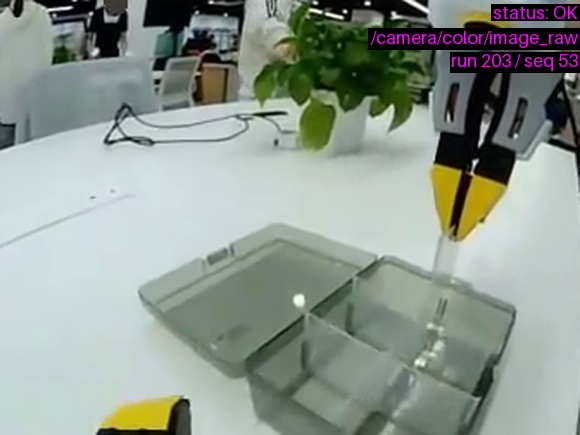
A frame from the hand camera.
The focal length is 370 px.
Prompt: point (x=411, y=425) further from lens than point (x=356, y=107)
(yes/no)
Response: no

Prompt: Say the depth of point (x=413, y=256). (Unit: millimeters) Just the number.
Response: 385

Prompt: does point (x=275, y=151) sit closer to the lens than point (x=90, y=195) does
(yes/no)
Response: no

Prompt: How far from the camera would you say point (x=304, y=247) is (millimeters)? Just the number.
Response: 339

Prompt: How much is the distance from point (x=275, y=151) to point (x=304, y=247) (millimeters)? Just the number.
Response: 437

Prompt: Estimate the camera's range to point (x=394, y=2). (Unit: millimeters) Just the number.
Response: 4874

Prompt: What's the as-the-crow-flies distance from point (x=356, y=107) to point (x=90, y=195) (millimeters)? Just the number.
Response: 506

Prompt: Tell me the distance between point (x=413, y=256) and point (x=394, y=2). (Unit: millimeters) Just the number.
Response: 5820

